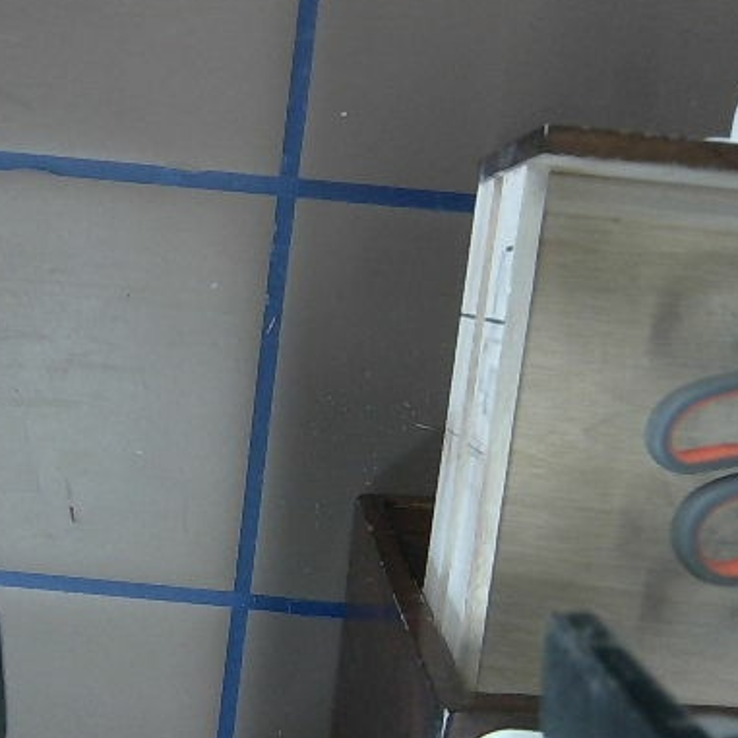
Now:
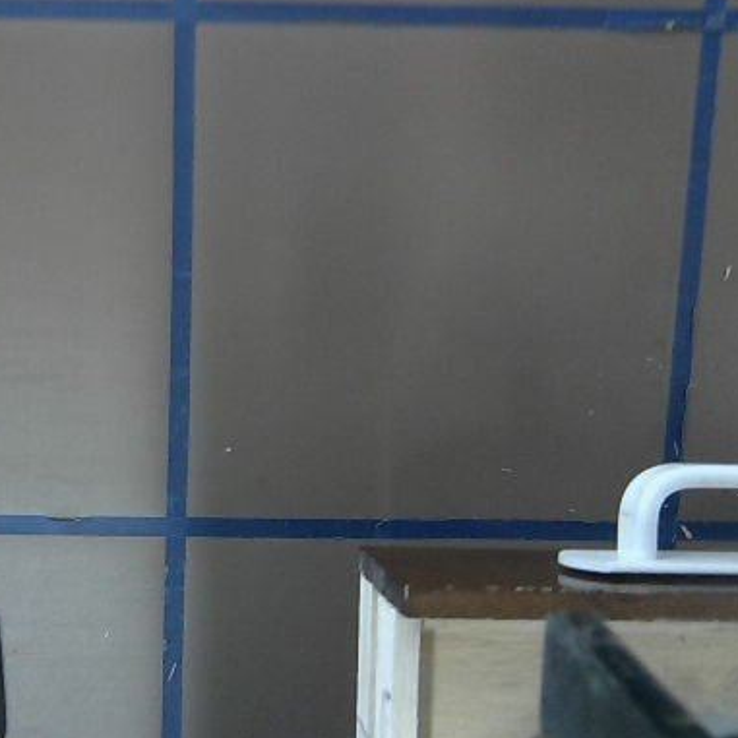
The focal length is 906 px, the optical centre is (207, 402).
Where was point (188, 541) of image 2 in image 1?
[298, 201]
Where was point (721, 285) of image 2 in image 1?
out of view
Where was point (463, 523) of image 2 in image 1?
hidden
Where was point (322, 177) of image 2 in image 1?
out of view
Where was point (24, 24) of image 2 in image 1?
out of view
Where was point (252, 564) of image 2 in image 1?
[355, 228]
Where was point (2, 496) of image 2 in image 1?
[128, 144]
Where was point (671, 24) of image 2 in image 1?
out of view
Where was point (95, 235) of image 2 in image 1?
out of view
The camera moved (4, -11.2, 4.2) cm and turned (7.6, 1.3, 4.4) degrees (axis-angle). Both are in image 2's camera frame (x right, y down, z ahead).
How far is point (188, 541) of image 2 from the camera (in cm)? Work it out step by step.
Same point in image 1: (298, 201)
Lens distortion: small
Without the rotation = (298, 201) rotated by (-7.6, -1.3, -4.4) degrees = (265, 319)
Parallax in y = 319 - 541 = -222 px
Pixels from centre = 319 - 402 = -83 px
Depth = (focal length * move down - pixels from centre * move ahead) / parallax = (906 * (-11.2) - (-83) * 4.2) / (-222) = (-10147.2 - (-348.6)) / (-222) = -9798.6 / (-222) = 44.1 cm
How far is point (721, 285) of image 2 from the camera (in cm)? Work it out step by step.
Same point in image 1: out of view, so can't triangulate
Depth by eye: about 42.7 cm
